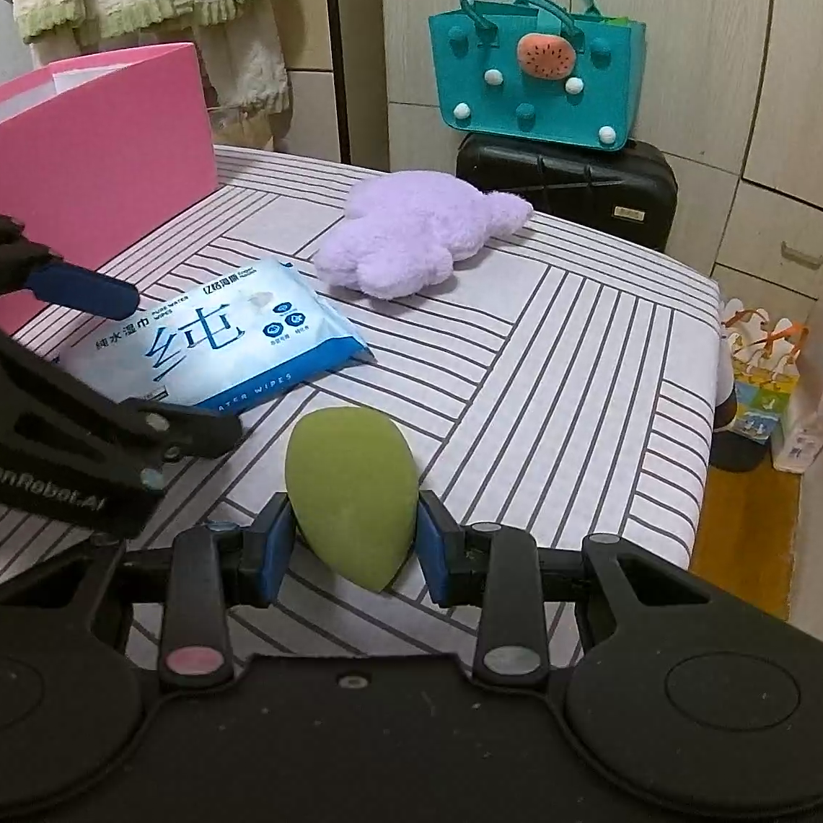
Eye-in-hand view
deeper of the purple plush at pixel 397,241 and the teal tote bag at pixel 522,65: teal tote bag
estimated 3D distance, the purple plush at pixel 397,241 to the green teardrop sponge at pixel 350,469 (inches): 5
the black suitcase at pixel 622,192 depth value (inches): 26
